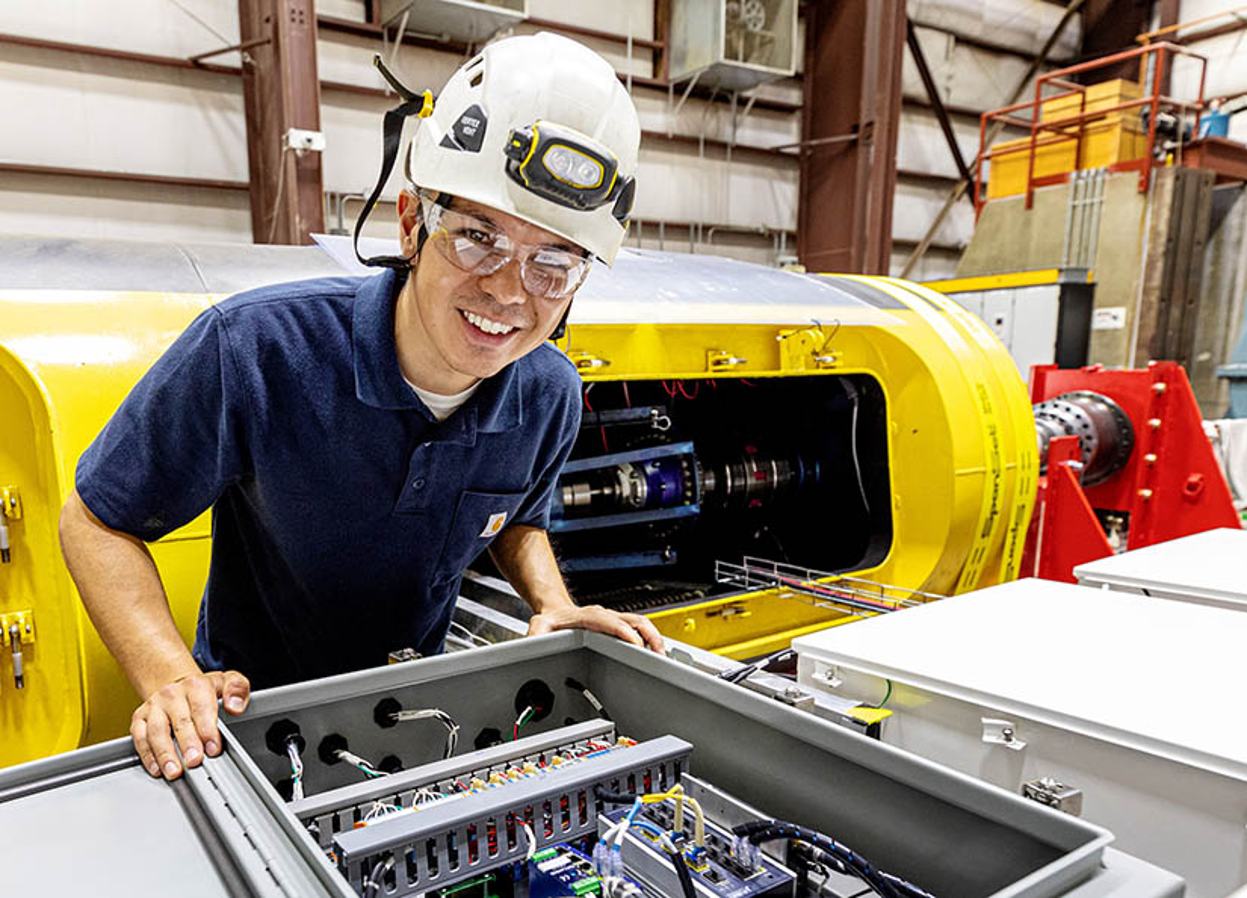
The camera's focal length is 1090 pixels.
For the white hard hat seen at [537, 138], is its width over 0.4 metres? True or false?
false
What's the length of the vector from the blue machine component seen at [628, 489] to the white hard hat seen at [537, 138]? Answer in metres. Reply in plain English.
~1.29 metres
Need the farther of the white hard hat seen at [537, 138] and the blue machine component seen at [628, 489] from the camera. Reply in plain English.
The blue machine component, by depth.
Quick one: depth of the white wire seen at [854, 452]? Answer in metres. Reply in plain English.
The white wire seen at [854, 452] sits about 2.72 metres away.
